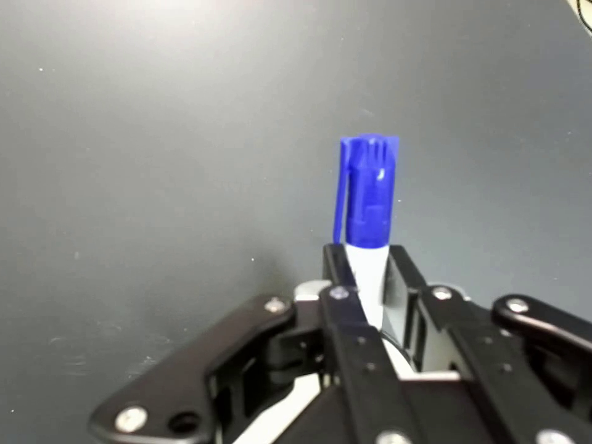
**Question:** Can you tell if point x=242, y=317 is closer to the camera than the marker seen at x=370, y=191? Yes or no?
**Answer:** Yes.

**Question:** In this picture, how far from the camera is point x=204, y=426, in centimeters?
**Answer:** Roughly 8.4 centimeters.

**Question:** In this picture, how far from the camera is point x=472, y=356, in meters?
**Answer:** The camera is 0.094 meters from point x=472, y=356.

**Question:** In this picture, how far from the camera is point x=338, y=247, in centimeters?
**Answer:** I'd estimate 16.3 centimeters.

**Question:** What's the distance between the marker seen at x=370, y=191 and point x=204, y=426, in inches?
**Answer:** 4.0 inches

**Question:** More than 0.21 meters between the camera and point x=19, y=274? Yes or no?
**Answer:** Yes.

